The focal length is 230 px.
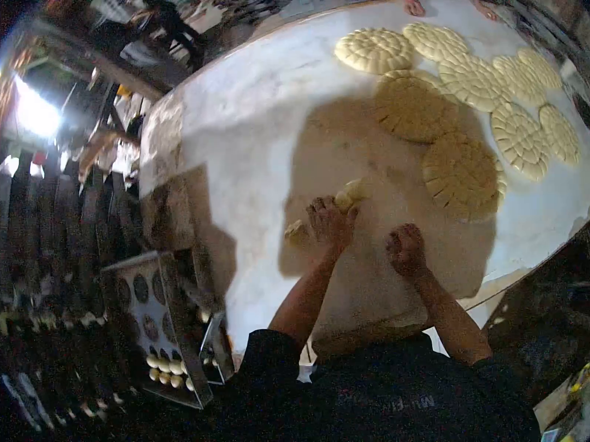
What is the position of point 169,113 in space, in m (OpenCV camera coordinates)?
(-0.581, -0.485, 0.836)

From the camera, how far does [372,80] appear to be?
0.549m

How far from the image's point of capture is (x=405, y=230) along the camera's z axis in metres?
0.472

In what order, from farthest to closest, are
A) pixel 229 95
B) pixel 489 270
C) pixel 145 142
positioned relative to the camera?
pixel 145 142, pixel 229 95, pixel 489 270

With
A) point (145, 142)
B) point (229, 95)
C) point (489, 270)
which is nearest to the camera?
point (489, 270)

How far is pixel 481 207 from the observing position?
41.7 cm

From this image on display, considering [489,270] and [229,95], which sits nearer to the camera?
[489,270]

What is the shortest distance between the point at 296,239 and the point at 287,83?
1.668ft

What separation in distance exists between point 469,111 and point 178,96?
1.149 meters

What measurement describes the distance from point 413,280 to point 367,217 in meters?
0.185

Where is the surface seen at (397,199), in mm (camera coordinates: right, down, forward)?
(236, -51, 489)

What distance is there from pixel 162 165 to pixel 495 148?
3.688ft

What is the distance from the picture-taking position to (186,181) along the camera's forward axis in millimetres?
716

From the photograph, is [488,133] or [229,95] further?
[229,95]

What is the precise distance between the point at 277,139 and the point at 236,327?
55.2 centimetres

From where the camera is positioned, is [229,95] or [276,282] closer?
[276,282]

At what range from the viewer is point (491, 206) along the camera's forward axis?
40.7cm

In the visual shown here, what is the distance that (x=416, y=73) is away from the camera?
20.05 inches

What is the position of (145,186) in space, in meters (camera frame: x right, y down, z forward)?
(-0.621, -0.143, 0.785)

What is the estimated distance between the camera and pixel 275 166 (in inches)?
24.36

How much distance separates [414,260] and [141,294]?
2.504 feet

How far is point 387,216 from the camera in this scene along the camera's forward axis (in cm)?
48.9

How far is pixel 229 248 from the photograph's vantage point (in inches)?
24.64
